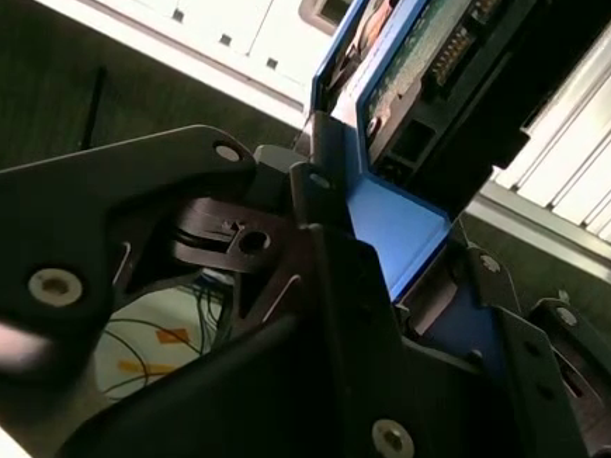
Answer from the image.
[INFO] direct distance the surface at (247, 3)–the surface at (37, 455): 407 millimetres
[INFO] the surface at (37, 455) observed depth: 64 millimetres
[INFO] distance from camera to the surface at (145, 335): 1549 millimetres
[INFO] the surface at (565, 371) depth (from camera): 113 millimetres
[INFO] the surface at (327, 278) distance from viewpoint: 86 millimetres
[INFO] range to the surface at (249, 113): 1322 millimetres
[INFO] the surface at (247, 3) z-depth: 420 millimetres
[INFO] 3D dist the surface at (249, 113) to the surface at (245, 92): 884 millimetres
